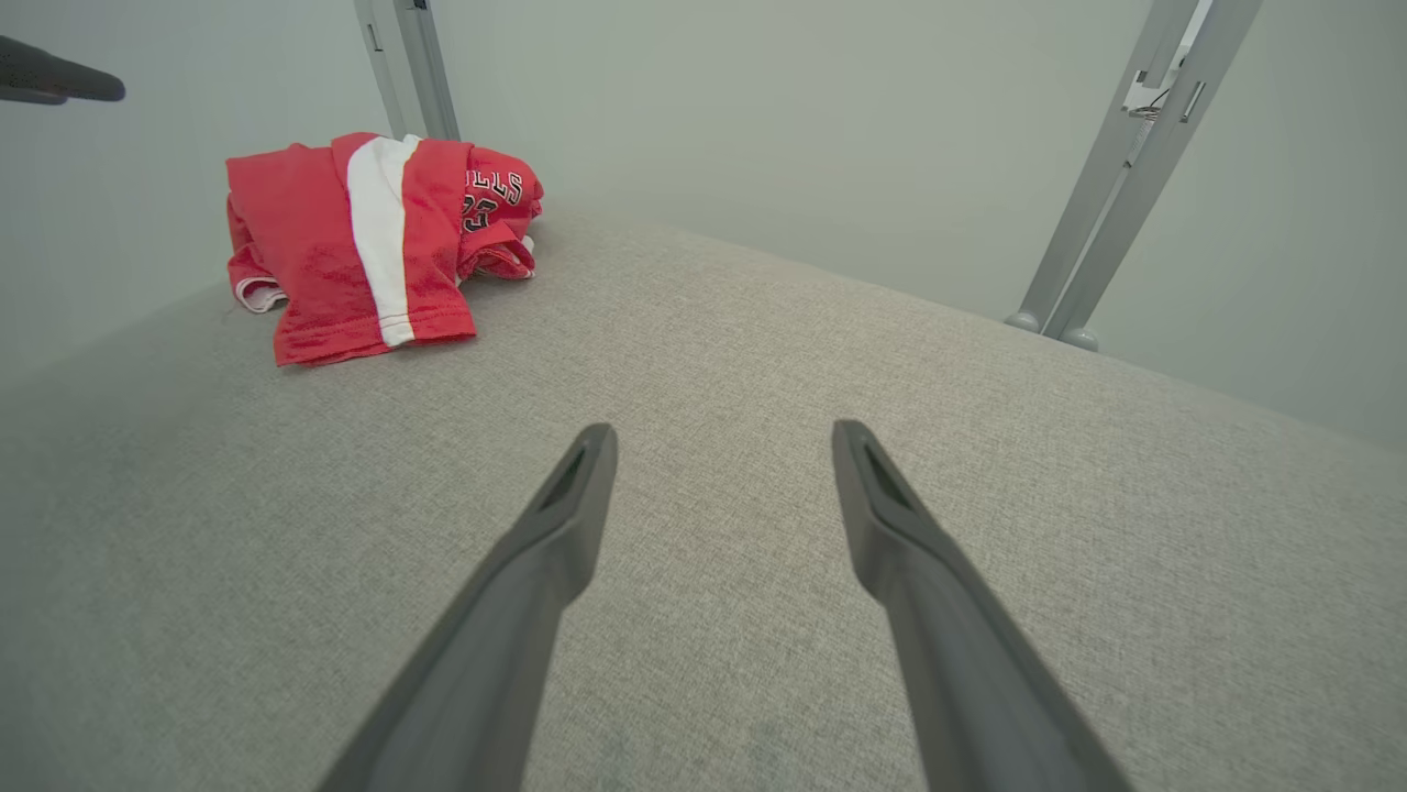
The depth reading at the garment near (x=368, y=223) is 0.317 meters.
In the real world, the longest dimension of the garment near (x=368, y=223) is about 0.233 meters.
